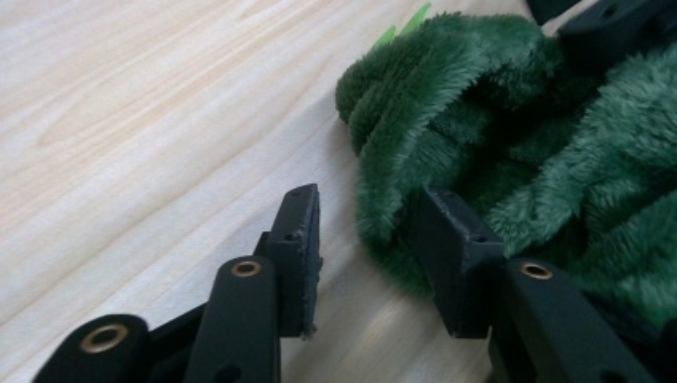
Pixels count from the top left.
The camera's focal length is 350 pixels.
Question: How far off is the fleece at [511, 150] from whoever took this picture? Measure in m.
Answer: 0.121 metres

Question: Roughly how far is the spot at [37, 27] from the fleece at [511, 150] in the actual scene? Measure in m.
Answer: 0.205 metres

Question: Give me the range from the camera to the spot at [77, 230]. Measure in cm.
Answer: 11.5 centimetres

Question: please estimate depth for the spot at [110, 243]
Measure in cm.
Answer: 11.4 centimetres

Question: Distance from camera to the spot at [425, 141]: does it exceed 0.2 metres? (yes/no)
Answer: no

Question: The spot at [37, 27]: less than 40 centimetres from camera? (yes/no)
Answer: yes

